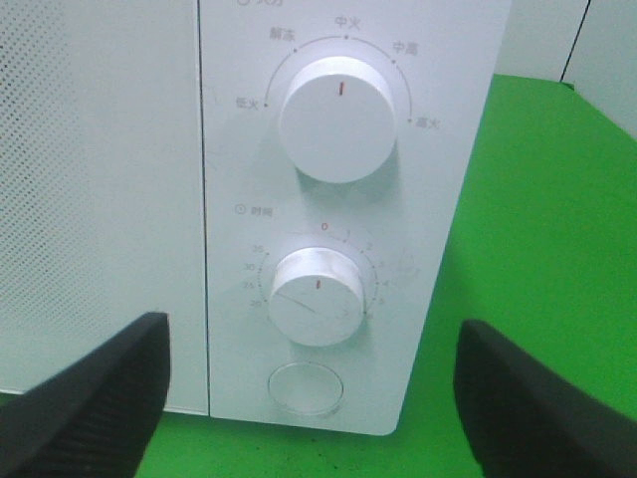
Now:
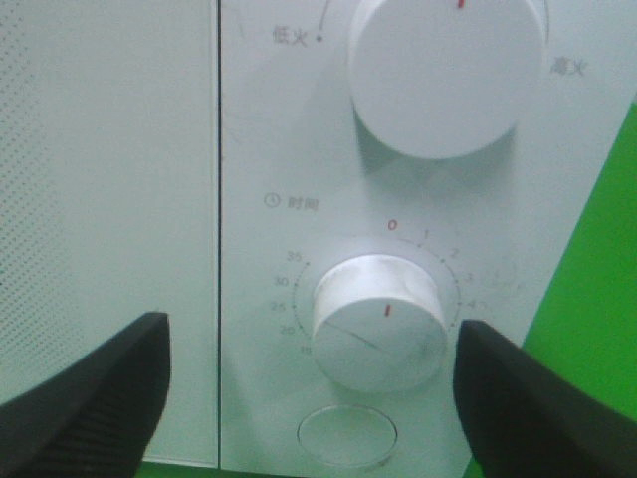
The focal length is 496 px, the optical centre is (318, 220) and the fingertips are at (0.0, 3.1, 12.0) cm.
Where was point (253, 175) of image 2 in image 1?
[226, 192]
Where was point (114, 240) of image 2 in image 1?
[132, 240]
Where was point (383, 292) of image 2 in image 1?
[315, 272]
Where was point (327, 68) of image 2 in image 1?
[272, 123]
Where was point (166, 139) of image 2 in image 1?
[168, 169]
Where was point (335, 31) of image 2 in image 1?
[276, 101]
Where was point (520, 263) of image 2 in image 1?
[415, 254]
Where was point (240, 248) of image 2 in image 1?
[219, 243]
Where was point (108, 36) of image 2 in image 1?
[131, 101]
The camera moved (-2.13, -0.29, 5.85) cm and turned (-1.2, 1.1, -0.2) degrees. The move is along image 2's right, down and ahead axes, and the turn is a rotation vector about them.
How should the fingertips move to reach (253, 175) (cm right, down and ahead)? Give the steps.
Same point in image 1: (226, 192)
Lens distortion: small
Without the rotation = (226, 192) rotated by (1.2, -1.1, 0.2) degrees = (216, 181)
Disparity in x = 216 - 253 = -37 px
Pixels from centre = 216 - 318 = -102 px
Depth = (focal length × move right - pixels from centre × move ahead) / disparity = (496 × (-2.13) - (-102) × 5.85) / (-37) = (-1056.48 - (-596.7)) / (-37) = -459.78 / (-37) = 12.4 cm
Right of the camera = (x - centre x) × depth / focal length = (253 - 318) × 12.4 / 496 = -1.6 cm
Down from the camera = (y - centre y) × depth / focal length = (175 - 220) × 12.4 / 496 = -1.1 cm
Offset = (right, down, depth) - fingertips = (-1.6, -1.1, 12.4) - (0.0, 3.1, 12.0) = (-1.6, -4.2, 0.4) cm
If I closed now, would that point be between the fingertips? no
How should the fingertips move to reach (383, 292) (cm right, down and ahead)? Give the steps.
Same point in image 1: (315, 272)
Lens distortion: small
Without the rotation = (315, 272) rotated by (1.2, -1.1, 0.2) degrees = (305, 262)
Disparity in x = 305 - 383 = -78 px
Pixels from centre = 305 - 318 = -13 px
Depth = (focal length × move right - pixels from centre × move ahead) / disparity = (496 × (-2.13) - (-13) × 5.85) / (-78) = (-1056.48 - (-76.05)) / (-78) = -980.43 / (-78) = 12.6 cm
Right of the camera = (x - centre x) × depth / focal length = (383 - 318) × 12.6 / 496 = 1.7 cm
Down from the camera = (y - centre y) × depth / focal length = (292 - 220) × 12.6 / 496 = 1.8 cm
Offset = (right, down, depth) - fingertips = (1.7, 1.8, 12.6) - (0.0, 3.1, 12.0) = (1.7, -1.3, 0.6) cm
If I closed now, would that point be between the fingertips? maybe
